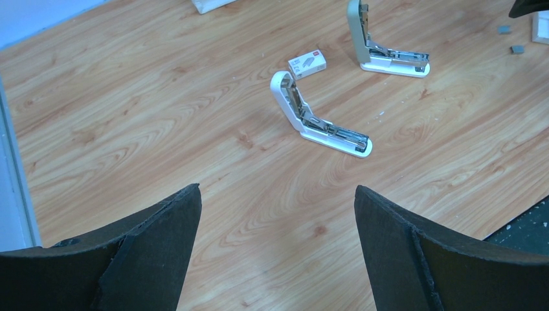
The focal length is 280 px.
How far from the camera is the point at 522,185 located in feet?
1.207

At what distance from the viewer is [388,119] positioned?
417mm

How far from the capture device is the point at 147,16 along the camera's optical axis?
530mm

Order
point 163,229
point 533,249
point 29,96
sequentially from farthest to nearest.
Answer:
point 29,96, point 533,249, point 163,229

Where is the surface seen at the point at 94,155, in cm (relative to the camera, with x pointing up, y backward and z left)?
(0.5, -43.5, 28.9)

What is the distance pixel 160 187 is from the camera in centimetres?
40.7

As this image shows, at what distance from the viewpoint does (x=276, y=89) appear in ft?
1.065

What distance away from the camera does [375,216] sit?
0.118m

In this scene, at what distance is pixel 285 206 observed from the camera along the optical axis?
0.383 m

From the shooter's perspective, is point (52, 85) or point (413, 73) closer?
point (413, 73)

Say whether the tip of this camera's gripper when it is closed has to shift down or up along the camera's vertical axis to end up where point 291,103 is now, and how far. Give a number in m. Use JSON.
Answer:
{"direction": "up", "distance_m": 0.086}

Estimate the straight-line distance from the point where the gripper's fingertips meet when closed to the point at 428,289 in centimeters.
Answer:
8.6

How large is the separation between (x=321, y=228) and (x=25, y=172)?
0.461m

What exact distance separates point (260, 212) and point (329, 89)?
0.219 meters

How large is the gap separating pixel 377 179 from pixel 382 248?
29.4 cm

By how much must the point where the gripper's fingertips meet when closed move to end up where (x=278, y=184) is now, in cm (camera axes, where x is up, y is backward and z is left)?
(-1.9, -24.6, 0.0)

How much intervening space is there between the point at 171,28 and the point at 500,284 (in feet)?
1.917

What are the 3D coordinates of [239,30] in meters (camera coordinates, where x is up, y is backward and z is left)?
(0.230, -0.500, 0.071)

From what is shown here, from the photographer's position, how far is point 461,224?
1.171 feet

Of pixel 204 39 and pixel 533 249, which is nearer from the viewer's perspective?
pixel 533 249

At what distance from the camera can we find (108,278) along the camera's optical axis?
0.067 m

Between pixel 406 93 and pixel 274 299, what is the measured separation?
1.151ft

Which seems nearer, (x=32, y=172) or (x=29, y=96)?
(x=32, y=172)

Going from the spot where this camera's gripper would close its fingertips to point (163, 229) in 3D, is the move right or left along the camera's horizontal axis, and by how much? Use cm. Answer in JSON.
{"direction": "left", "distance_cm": 4.0}

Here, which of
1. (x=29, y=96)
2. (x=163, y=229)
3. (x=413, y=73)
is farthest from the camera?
(x=29, y=96)

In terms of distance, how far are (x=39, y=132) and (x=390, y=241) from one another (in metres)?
0.568

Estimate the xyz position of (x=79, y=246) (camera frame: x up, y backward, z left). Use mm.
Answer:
(-22, -68, 49)
